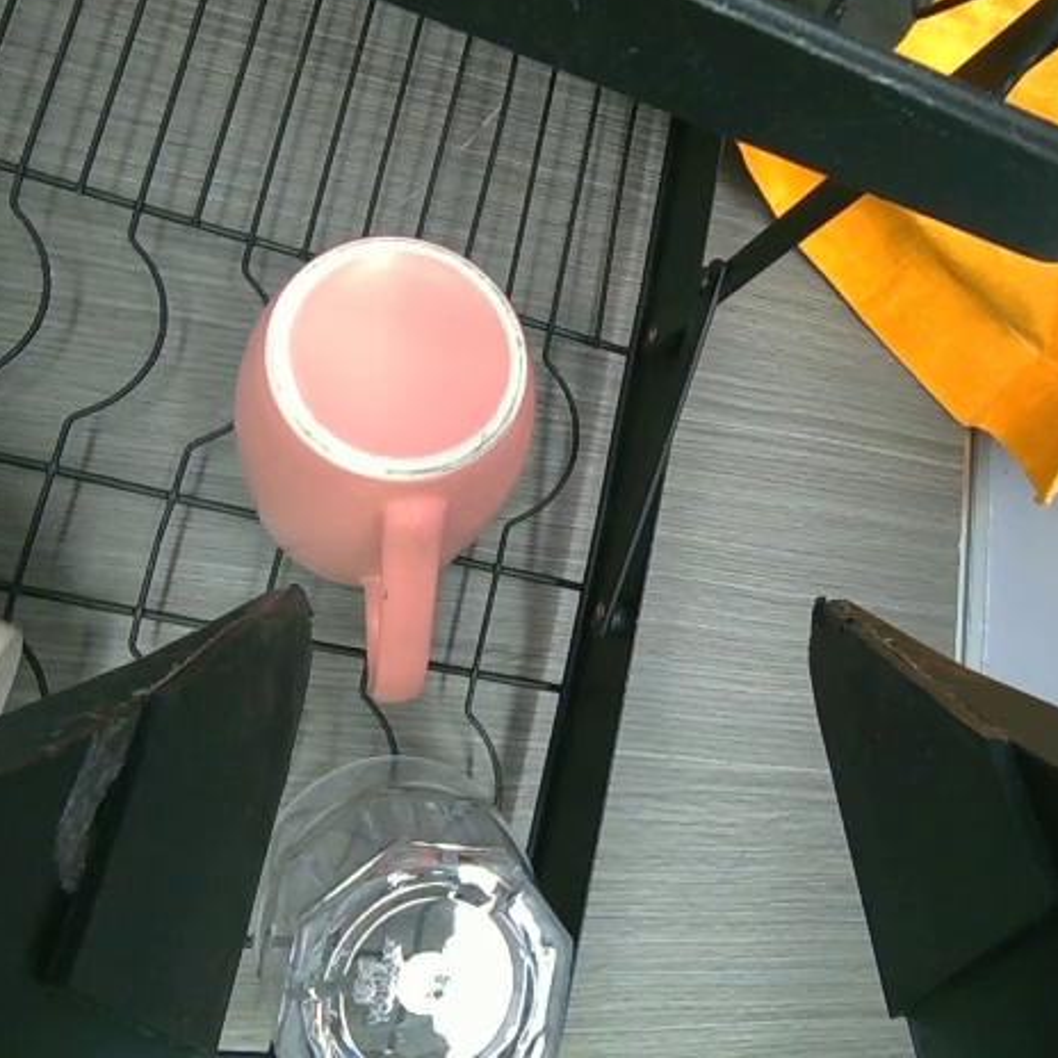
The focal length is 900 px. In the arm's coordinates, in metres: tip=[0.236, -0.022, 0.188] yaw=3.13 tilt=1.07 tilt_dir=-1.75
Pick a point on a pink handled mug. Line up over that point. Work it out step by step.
Pink handled mug: pixel (384, 391)
Where the gripper would land: (424, 641)
Gap right in the picture ≈ -0.027 m
Gap up in the picture ≈ 0.052 m
Picture right, in the arm's axes = (cos(yaw), sin(yaw)) = (cos(3.13), sin(3.13)) = (-1.000, 0.012)
Picture up, in the arm's axes = (-sin(yaw), cos(yaw)) = (-0.012, -1.000)
Move = gap right × picture right + gap up × picture up = -0.027 × (-1.000, 0.012) + 0.052 × (-0.012, -1.000) = (0.026, -0.052) m
Target = tip + move = (0.236, -0.022) + (0.026, -0.052) = (0.262, -0.074) m
Length of the move = √(0.026² + (-0.052)²) = 0.058 m
Lined up to begin with (within 0.02 m)? 0.058 ≥ 0.02, so no
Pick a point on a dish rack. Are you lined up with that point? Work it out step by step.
Dish rack: pixel (96, 156)
Where the gripper would land: (424, 641)
Gap right in the picture ≈ -0.117 m
Gap up in the picture ≈ 0.159 m
Picture right, in the arm's axes = (cos(yaw), sin(yaw)) = (cos(3.13), sin(3.13)) = (-1.000, 0.012)
Picture up, in the arm's axes = (-sin(yaw), cos(yaw)) = (-0.012, -1.000)
Move = gap right × picture right + gap up × picture up = -0.117 × (-1.000, 0.012) + 0.159 × (-0.012, -1.000) = (0.115, -0.160) m
Target = tip + move = (0.236, -0.022) + (0.115, -0.160) = (0.351, -0.182) m
Length of the move = √(0.115² + (-0.160)²) = 0.197 m
Lined up (within 0.02 m)? 0.197 ≥ 0.02, so no
